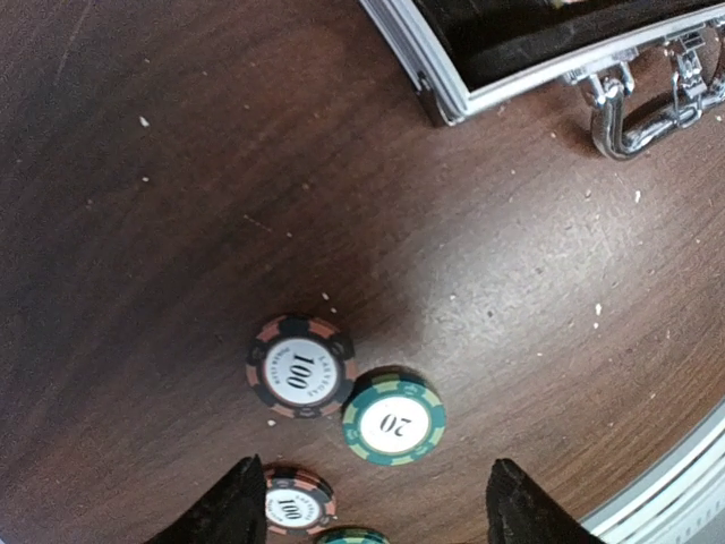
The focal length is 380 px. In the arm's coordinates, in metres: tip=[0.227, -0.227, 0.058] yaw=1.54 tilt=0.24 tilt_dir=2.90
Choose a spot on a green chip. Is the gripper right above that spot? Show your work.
Green chip: at (393, 419)
Spot straight below the gripper: (370, 403)
Offset right in the image ~ 0.009 m
Offset up in the image ~ -0.008 m
Image right, in the arm's axes = (cos(yaw), sin(yaw)) = (cos(1.54), sin(1.54)) = (0.031, 1.000)
Image up, in the arm's axes = (-sin(yaw), cos(yaw)) = (-1.000, 0.031)
Move = offset right * image right + offset up * image up = 0.009 * (0.031, 1.000) + (-0.008) * (-1.000, 0.031) = (0.008, 0.009) m
Goal = tip + move = (0.227, -0.227) + (0.008, 0.009) = (0.235, -0.218) m
Distance to move = sqrt(0.008**2 + 0.009**2) = 0.012 m
Lined up (within 0.02 m)? 0.012 < 0.02, so yes
